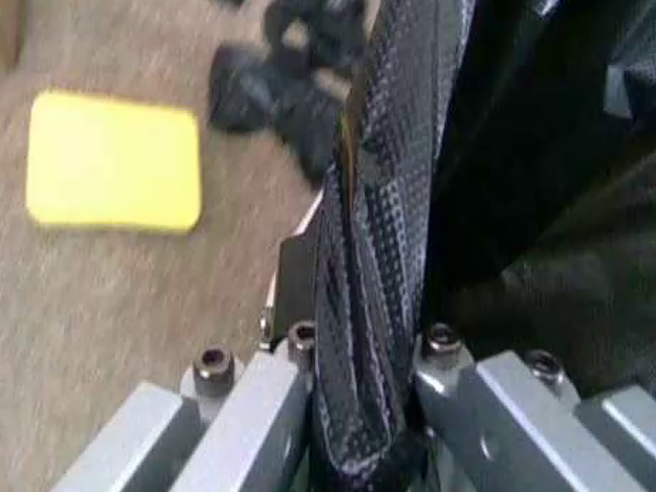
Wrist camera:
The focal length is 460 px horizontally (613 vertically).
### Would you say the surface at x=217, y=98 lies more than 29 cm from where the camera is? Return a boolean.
True

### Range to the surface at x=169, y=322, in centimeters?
Around 32.4 cm

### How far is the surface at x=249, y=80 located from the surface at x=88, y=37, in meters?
Around 0.128 m

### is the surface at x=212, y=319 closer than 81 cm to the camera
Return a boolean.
True

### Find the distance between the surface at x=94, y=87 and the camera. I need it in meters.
Around 0.338 m

